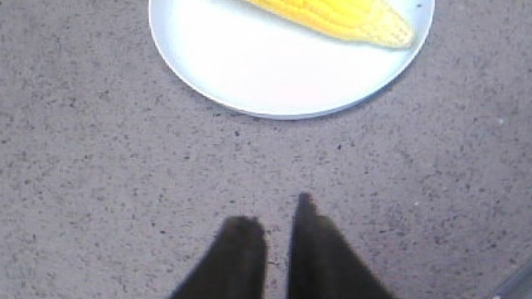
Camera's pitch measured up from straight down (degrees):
29
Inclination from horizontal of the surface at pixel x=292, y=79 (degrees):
3
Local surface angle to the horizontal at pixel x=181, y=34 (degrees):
24
